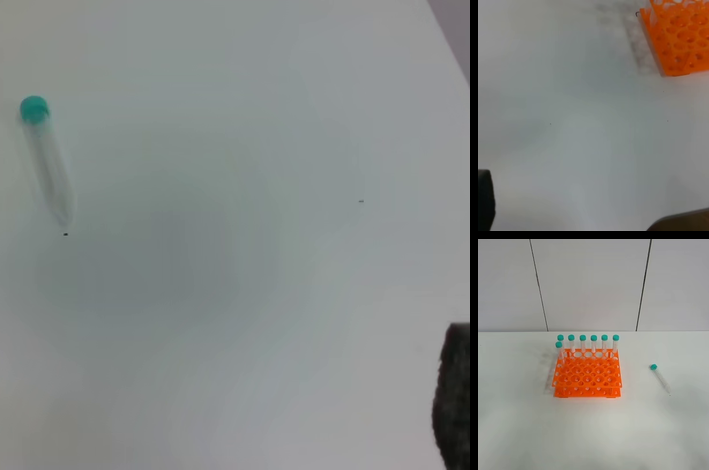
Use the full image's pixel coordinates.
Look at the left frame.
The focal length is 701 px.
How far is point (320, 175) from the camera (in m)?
0.497
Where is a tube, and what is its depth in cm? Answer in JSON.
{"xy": [45, 159], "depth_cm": 51.1}
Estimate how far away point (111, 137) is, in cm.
52.4
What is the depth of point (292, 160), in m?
0.506
